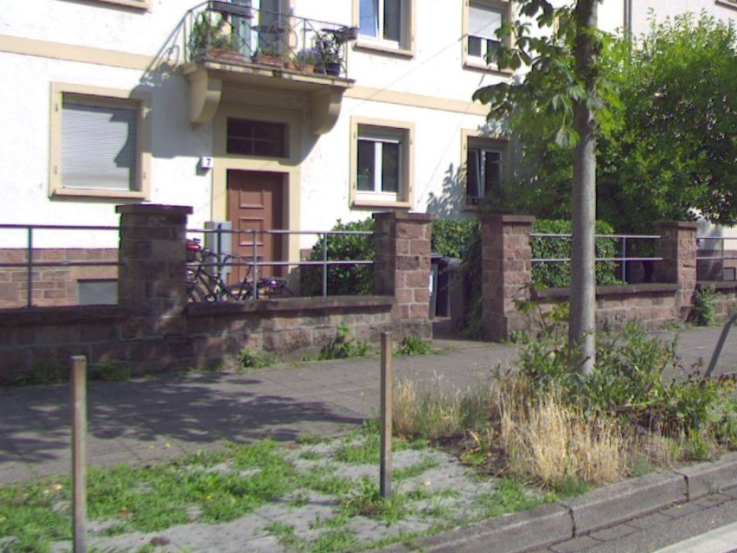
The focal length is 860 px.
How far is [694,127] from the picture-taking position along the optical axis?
16914 mm

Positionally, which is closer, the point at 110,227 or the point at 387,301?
the point at 110,227

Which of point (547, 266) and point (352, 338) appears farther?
point (547, 266)

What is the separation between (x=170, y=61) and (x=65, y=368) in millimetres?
7853

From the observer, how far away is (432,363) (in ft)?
30.5

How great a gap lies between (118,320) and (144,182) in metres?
6.64

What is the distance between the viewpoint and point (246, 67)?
47.2 feet

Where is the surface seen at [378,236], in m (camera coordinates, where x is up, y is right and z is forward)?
(0.46, 0.13, 10.29)

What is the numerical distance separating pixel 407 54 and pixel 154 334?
405 inches

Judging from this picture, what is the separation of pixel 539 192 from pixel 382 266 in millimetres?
7428

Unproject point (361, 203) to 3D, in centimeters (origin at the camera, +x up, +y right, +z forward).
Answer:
(136, -10, 1673)

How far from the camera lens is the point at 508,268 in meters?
10.9

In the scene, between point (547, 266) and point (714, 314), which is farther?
point (714, 314)

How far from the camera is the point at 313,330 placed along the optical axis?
9398 mm

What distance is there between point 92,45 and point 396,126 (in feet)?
19.0

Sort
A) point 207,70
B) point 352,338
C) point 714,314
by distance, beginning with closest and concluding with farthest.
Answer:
point 352,338
point 714,314
point 207,70

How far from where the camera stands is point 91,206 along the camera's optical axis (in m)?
14.2

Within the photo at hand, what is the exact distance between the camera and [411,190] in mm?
17423

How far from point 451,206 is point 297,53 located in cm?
446

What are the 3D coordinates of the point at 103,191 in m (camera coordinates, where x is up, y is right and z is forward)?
(1.30, -4.11, 14.22)

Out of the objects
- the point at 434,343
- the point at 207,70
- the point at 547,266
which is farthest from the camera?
the point at 207,70

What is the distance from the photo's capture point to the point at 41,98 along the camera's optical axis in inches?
540

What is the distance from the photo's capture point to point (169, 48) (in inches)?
580
